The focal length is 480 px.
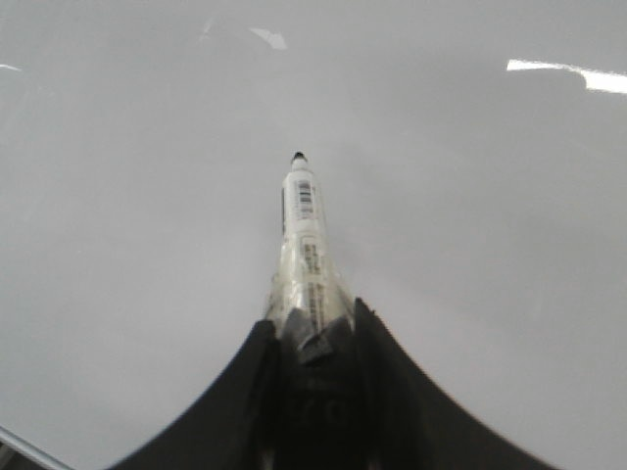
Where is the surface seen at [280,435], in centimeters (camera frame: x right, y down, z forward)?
(-0.4, 3.0, 6.9)

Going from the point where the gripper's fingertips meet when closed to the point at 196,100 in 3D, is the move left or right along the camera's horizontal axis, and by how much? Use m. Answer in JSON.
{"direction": "left", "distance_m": 0.074}

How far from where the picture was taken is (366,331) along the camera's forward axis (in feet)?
0.341

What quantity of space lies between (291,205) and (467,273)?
124 mm

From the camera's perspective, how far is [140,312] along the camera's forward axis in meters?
0.366

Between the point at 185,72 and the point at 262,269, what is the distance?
0.132 meters

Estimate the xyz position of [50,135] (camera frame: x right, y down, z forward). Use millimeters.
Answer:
(-193, -65, 361)

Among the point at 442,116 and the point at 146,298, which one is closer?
the point at 442,116

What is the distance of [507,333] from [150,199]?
0.241 meters

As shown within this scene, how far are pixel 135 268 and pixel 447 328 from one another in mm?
224

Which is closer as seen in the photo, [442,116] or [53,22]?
[442,116]

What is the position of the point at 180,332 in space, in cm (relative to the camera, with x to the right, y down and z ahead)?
(-9.5, 7.9, 35.4)

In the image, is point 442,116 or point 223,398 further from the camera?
point 442,116

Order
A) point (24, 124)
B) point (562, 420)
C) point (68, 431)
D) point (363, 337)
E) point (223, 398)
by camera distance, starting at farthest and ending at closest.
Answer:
point (68, 431), point (24, 124), point (562, 420), point (363, 337), point (223, 398)

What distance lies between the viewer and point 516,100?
23.3 cm

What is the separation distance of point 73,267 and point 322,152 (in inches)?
9.25

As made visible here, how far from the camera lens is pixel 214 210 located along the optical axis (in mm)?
316

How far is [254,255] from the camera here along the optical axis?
0.311m

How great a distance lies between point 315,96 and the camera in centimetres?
27.2

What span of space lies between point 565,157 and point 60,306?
0.384m

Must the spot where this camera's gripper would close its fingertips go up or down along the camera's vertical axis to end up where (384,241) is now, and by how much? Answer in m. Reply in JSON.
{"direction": "up", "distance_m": 0.022}

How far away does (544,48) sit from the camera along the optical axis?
0.226 metres

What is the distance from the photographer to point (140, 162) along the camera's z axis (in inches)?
13.07

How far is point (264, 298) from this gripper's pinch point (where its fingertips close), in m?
0.203

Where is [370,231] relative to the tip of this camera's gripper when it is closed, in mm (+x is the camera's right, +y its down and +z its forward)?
(31, -28, 158)

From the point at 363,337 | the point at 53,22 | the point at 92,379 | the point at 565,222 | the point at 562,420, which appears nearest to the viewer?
the point at 363,337

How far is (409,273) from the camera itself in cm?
27.0
